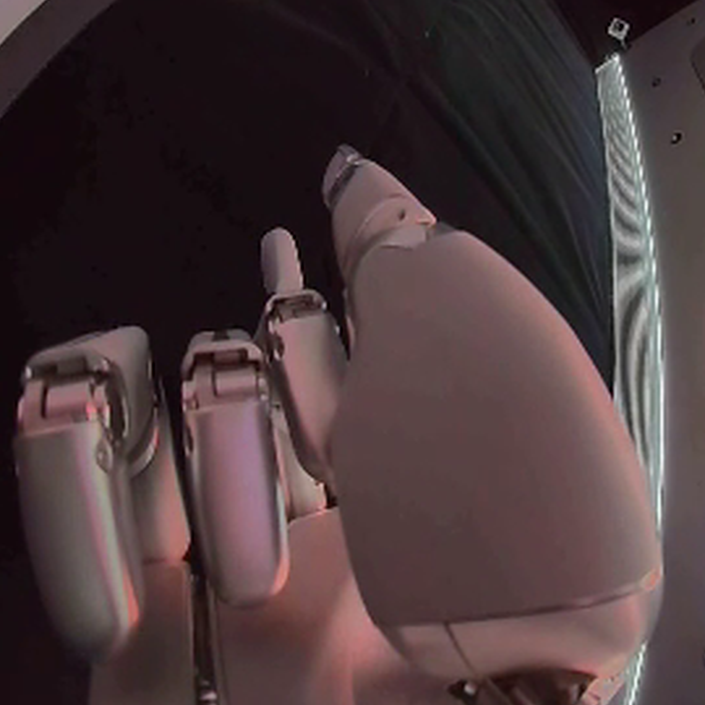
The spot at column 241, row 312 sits 22.1 in from the camera.
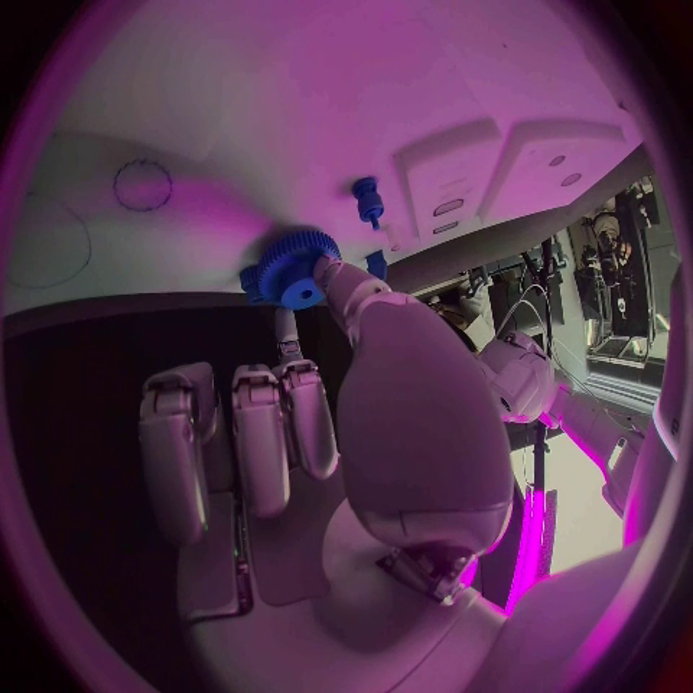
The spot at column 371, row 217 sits 3.6 in from the camera.
